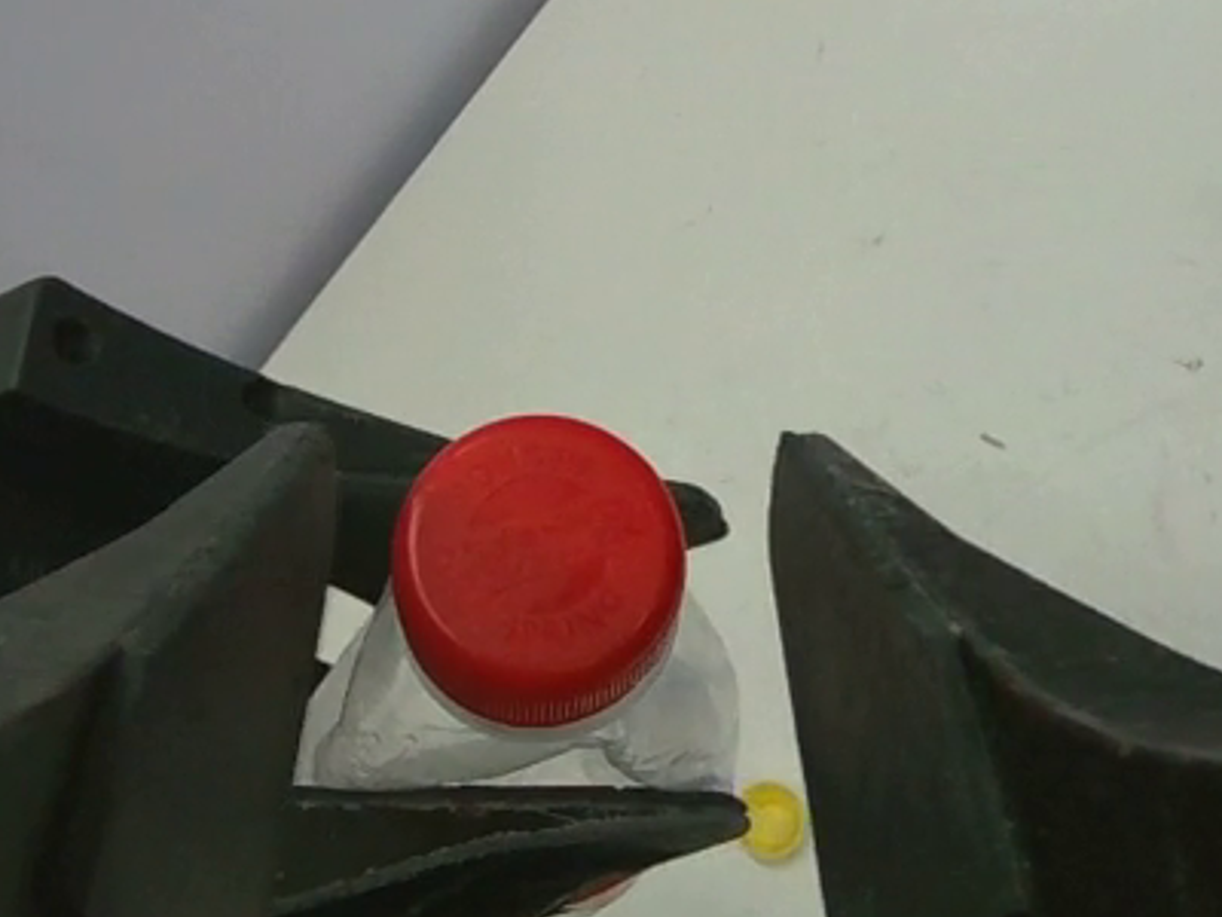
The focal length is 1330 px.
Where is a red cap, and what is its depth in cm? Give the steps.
Position in the image: (542, 527)
Edge pixels: (540, 417), (540, 725)
Span in pixels = 725 − 417 = 308 px
Physical span ≈ 3.2 cm
Depth = focal length × physical span ÷ span in pixels = 1330 × 3.2 ÷ 308 = 13.8 cm
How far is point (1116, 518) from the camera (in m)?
0.567
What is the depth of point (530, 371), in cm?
72.1
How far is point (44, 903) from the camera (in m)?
0.067
